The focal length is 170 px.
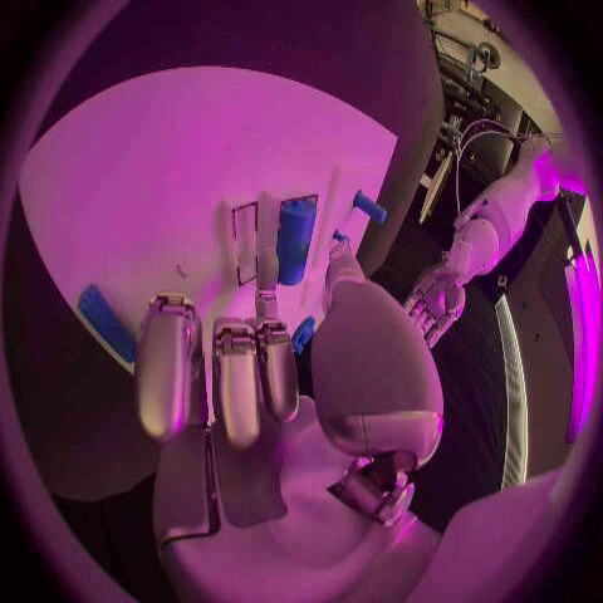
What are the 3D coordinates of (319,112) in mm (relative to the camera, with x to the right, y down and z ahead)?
(17, -121, 103)

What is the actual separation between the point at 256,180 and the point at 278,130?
0.033m

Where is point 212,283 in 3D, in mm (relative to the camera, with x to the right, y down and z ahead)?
(-69, -11, 128)

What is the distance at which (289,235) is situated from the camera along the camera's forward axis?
127 millimetres

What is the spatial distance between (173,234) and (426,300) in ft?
1.317

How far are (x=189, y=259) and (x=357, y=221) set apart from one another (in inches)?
9.66

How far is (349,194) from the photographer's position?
0.635 ft

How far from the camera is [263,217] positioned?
0.380 ft

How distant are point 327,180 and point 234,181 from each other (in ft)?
0.326

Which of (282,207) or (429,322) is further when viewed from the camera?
(429,322)

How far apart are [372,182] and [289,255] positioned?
18.9 centimetres

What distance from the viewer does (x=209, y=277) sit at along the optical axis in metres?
0.122

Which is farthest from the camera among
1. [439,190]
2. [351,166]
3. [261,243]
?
[439,190]

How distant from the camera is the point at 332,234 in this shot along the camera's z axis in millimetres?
212

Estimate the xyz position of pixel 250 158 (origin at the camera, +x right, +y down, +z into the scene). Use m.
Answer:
(-0.031, -0.074, 0.094)

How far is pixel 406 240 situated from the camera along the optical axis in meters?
1.469

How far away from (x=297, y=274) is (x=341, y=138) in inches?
4.61

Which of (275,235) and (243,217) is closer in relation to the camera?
(243,217)

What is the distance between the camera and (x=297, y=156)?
11.6 centimetres

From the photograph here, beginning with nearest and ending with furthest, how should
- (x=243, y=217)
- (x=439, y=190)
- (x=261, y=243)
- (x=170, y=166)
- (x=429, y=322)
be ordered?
(x=170, y=166) → (x=243, y=217) → (x=261, y=243) → (x=429, y=322) → (x=439, y=190)

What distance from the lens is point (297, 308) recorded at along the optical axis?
26.9 cm

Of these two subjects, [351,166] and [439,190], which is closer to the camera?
[351,166]

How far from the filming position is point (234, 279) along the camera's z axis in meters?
0.144
